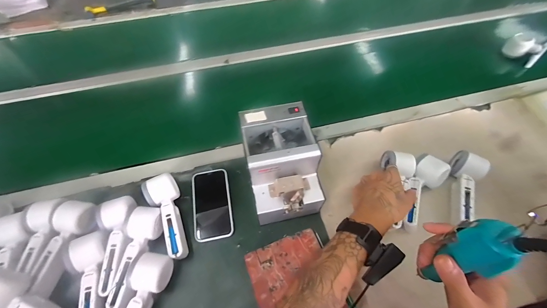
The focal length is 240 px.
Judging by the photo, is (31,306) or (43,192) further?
(43,192)

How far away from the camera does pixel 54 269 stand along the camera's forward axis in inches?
16.23

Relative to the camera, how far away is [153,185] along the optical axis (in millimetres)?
465

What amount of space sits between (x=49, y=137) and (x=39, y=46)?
1.184 feet

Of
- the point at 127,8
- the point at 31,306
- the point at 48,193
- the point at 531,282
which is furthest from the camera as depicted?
the point at 127,8

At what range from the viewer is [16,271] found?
0.393m

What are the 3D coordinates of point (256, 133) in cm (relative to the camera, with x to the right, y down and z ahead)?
(-3.2, -3.8, 45.2)

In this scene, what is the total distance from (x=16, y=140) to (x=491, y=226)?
1.460 meters

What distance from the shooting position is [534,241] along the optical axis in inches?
7.85

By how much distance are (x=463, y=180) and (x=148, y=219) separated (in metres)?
0.611

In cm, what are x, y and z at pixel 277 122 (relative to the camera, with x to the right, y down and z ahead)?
(0.7, -5.8, 44.0)

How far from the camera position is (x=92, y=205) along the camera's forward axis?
46.2 centimetres

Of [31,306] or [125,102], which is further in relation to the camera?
[125,102]

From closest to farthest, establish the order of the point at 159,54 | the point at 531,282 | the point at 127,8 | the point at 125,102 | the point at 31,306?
the point at 31,306, the point at 531,282, the point at 127,8, the point at 125,102, the point at 159,54

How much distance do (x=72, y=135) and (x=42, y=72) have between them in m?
0.267

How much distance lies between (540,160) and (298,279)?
65.3cm

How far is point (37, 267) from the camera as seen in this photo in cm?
40.0

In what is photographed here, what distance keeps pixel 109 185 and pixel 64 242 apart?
13.1 cm

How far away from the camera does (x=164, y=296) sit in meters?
0.419

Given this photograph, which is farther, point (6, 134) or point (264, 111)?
point (6, 134)

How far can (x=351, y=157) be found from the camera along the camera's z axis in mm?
561

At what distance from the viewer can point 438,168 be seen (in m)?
0.478

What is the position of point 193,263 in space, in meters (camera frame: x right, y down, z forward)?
(-0.149, 0.202, 0.448)
